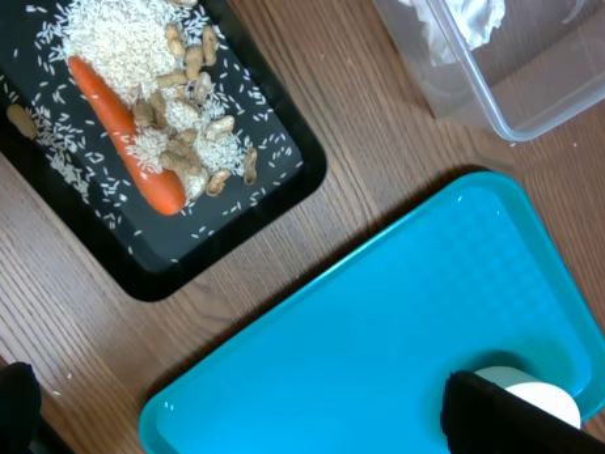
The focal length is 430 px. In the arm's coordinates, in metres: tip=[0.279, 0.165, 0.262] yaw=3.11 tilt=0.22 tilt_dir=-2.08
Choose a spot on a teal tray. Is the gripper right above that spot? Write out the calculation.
Teal tray: pixel (452, 298)
Going straight down, the gripper lands at: (208, 195)
Gap right in the image ≈ 0.228 m
Gap up in the image ≈ -0.100 m
Image right, in the arm's axes = (cos(yaw), sin(yaw)) = (cos(3.11), sin(3.11)) = (-1.000, 0.032)
Image up, in the arm's axes = (-sin(yaw), cos(yaw)) = (-0.032, -1.000)
Move = gap right * image right + gap up * image up = 0.228 * (-1.000, 0.032) + (-0.100) * (-0.032, -1.000) = (-0.225, 0.107) m
New position = tip + move = (0.279, 0.165) + (-0.225, 0.107) = (0.054, 0.272) m
Distance to move = sqrt((-0.225)^2 + 0.107^2) = 0.249 m
Lined up (within 0.02 m)? 0.249 >= 0.02, so no
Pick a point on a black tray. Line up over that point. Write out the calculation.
Black tray: pixel (155, 261)
Going straight down, the gripper lands at: (208, 195)
Gap right in the image ≈ -0.046 m
Gap up in the image ≈ -0.057 m
Image right, in the arm's axes = (cos(yaw), sin(yaw)) = (cos(3.11), sin(3.11)) = (-1.000, 0.032)
Image up, in the arm's axes = (-sin(yaw), cos(yaw)) = (-0.032, -1.000)
Move = gap right * image right + gap up * image up = -0.046 * (-1.000, 0.032) + (-0.057) * (-0.032, -1.000) = (0.048, 0.056) m
New position = tip + move = (0.279, 0.165) + (0.048, 0.056) = (0.327, 0.221) m
Distance to move = sqrt(0.048^2 + 0.056^2) = 0.074 m
Lined up before moving (within 0.02 m)? 0.074 >= 0.02, so no
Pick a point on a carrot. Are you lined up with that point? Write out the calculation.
Carrot: pixel (160, 185)
Going straight down, the gripper lands at: (208, 195)
Gap right in the image ≈ -0.036 m
Gap up in the image ≈ 0.012 m
Image right, in the arm's axes = (cos(yaw), sin(yaw)) = (cos(3.11), sin(3.11)) = (-1.000, 0.032)
Image up, in the arm's axes = (-sin(yaw), cos(yaw)) = (-0.032, -1.000)
Move = gap right * image right + gap up * image up = -0.036 * (-1.000, 0.032) + 0.012 * (-0.032, -1.000) = (0.036, -0.013) m
New position = tip + move = (0.279, 0.165) + (0.036, -0.013) = (0.315, 0.152) m
Distance to move = sqrt(0.036^2 + (-0.013)^2) = 0.038 m
Lined up (within 0.02 m)? 0.038 >= 0.02, so no
